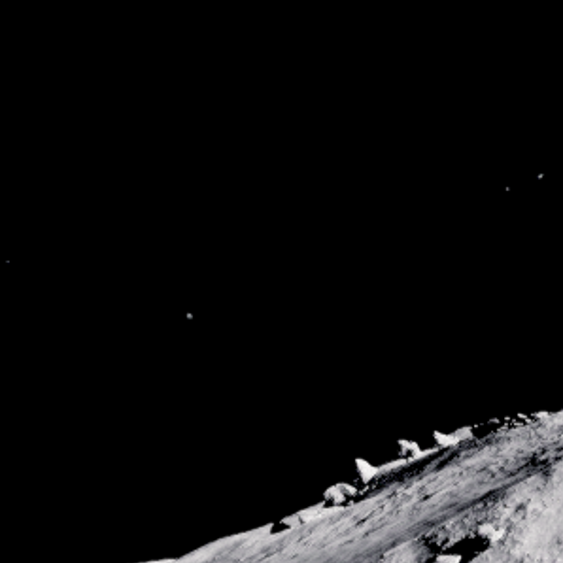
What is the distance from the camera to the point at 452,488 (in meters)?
22.5

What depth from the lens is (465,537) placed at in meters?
9.34

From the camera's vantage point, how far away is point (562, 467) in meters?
11.0

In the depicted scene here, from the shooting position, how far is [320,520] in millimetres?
29736

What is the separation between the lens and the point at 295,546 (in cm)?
2446

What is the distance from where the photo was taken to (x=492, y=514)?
9903mm

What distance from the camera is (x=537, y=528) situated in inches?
340

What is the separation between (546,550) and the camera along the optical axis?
25.4 ft
